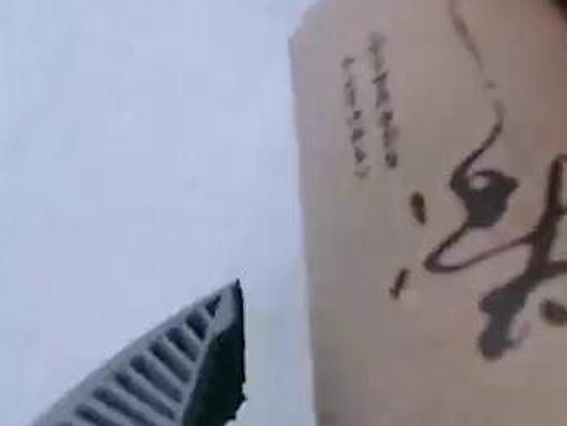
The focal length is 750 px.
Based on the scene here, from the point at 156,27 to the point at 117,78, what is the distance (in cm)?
2.3

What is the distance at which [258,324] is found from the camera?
19.5 cm

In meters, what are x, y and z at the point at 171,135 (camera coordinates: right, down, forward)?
(-0.032, -0.022, 0.209)

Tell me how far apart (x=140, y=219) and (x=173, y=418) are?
12.5 cm

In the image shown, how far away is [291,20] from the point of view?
0.581 feet

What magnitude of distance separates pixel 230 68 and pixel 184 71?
1.8 centimetres

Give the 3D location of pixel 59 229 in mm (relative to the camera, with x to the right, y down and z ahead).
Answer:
(-75, 5, 252)

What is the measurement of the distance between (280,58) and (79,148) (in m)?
0.089

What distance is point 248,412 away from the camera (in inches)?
7.92

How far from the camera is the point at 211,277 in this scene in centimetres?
20.5

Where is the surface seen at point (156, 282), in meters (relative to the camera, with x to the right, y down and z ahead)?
(-0.037, 0.020, 0.220)

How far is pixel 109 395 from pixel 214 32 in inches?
4.52

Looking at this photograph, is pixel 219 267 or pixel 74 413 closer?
pixel 74 413

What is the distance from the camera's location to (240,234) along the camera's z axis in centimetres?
19.5

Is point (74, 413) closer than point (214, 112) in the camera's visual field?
Yes

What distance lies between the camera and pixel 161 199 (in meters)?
0.215

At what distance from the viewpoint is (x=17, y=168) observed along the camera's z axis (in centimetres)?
26.6

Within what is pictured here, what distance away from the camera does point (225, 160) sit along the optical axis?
196 millimetres

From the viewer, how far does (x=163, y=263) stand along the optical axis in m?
0.217

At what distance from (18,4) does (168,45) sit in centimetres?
8.0
